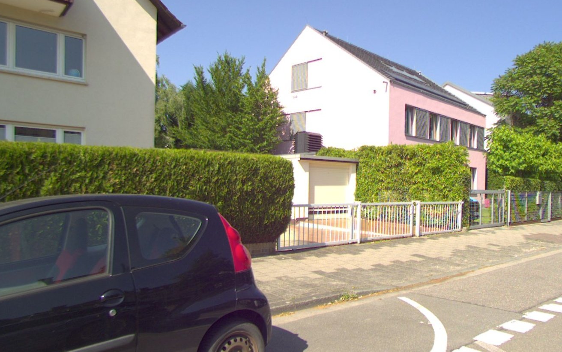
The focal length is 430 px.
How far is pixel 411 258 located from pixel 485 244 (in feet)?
11.2

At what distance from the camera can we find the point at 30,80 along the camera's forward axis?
12750mm

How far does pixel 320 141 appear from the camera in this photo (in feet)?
77.8

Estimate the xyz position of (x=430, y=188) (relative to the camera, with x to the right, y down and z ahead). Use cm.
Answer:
(541, 43, 1504)

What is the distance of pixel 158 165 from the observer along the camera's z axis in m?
7.07

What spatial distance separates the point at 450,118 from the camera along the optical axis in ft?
86.3

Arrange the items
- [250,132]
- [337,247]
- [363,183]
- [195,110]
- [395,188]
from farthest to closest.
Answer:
1. [195,110]
2. [250,132]
3. [363,183]
4. [395,188]
5. [337,247]

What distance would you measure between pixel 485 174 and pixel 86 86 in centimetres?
2682

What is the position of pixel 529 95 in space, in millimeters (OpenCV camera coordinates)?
(16522, -5182, 27486)

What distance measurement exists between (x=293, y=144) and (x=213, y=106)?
525 centimetres

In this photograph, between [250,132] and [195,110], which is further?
[195,110]

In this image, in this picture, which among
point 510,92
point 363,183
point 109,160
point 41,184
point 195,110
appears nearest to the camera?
point 41,184

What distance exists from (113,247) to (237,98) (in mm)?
21680

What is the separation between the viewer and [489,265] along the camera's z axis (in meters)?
8.65

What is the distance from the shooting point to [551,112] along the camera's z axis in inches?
1072

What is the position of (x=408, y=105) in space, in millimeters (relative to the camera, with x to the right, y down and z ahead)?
(7009, -3708, 23047)

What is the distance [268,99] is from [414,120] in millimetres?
8423

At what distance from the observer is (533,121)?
102 ft

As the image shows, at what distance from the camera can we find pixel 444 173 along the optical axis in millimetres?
14621

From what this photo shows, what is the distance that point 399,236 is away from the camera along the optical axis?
11876 mm

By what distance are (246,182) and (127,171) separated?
84.9 inches

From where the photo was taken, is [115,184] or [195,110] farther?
[195,110]

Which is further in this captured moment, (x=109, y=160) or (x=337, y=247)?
(x=337, y=247)
